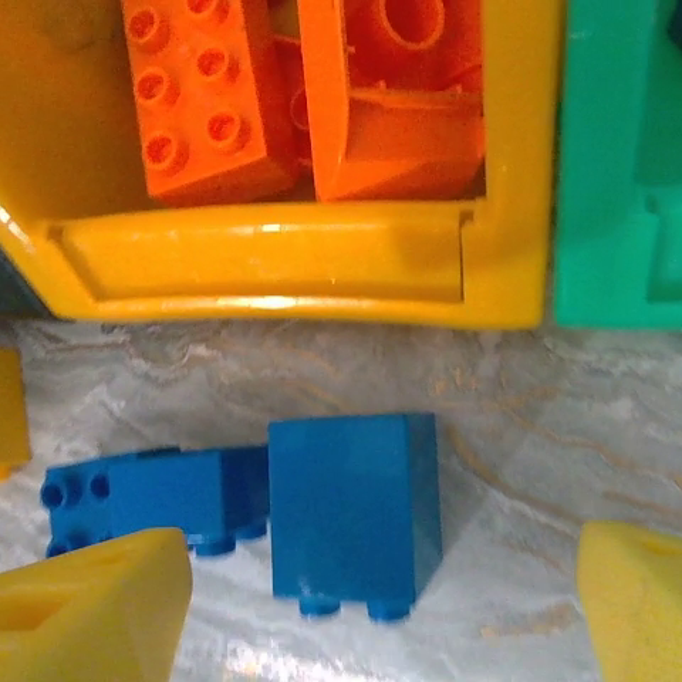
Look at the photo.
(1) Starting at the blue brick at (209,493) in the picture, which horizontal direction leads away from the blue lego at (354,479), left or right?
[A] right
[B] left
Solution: B
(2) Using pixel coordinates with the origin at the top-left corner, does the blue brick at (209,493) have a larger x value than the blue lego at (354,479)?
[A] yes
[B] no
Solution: B
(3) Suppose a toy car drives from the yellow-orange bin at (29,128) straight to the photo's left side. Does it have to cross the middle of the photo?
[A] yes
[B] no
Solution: B
